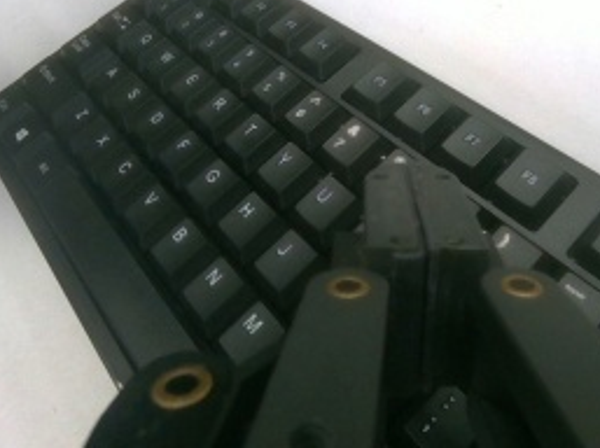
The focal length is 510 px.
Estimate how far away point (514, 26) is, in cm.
19.7
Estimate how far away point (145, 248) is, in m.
0.152
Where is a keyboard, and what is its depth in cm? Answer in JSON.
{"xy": [187, 138], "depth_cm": 16.9}
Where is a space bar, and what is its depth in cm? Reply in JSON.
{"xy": [143, 325], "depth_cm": 13.8}
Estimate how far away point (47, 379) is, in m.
0.154
